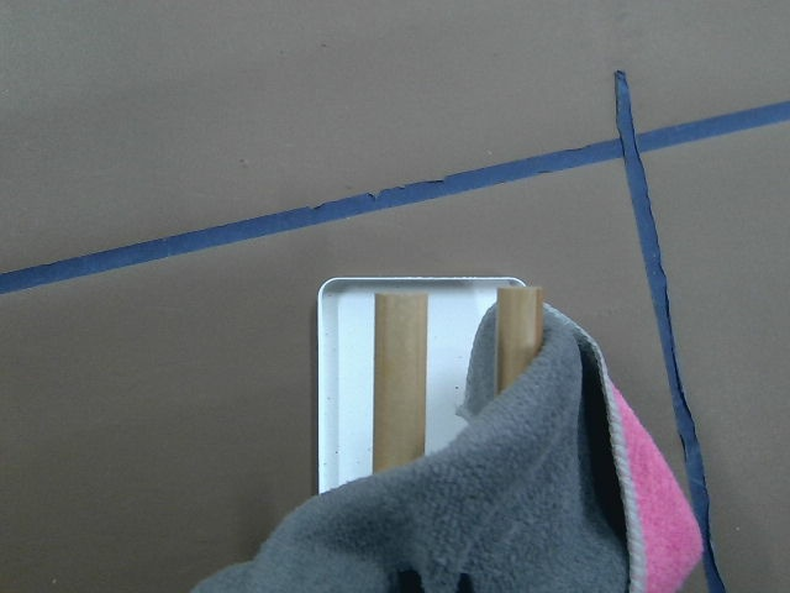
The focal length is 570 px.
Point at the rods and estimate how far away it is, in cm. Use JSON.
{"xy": [399, 376], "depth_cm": 16.1}
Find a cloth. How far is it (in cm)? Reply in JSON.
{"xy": [519, 507], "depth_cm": 13.6}
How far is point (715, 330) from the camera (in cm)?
30.1
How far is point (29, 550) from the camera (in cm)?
29.3
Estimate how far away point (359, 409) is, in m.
0.295
